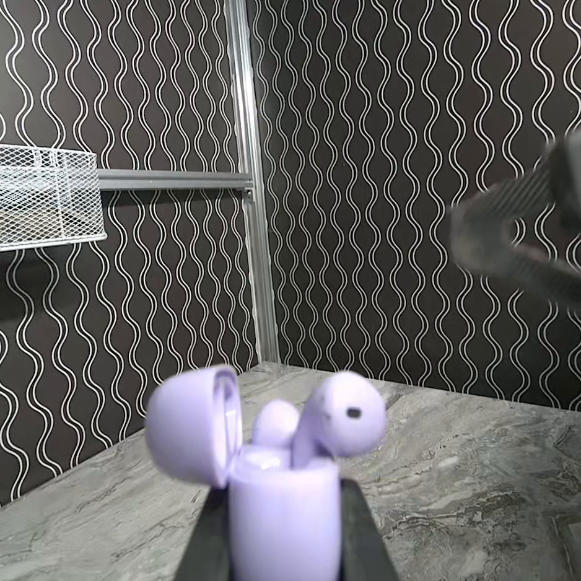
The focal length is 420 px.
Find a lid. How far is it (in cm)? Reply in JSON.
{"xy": [192, 420], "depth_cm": 7.7}
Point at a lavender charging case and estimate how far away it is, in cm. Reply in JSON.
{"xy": [283, 502], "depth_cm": 7.0}
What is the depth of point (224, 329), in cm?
91.4
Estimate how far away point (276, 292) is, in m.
0.998
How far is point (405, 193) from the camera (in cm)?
76.7
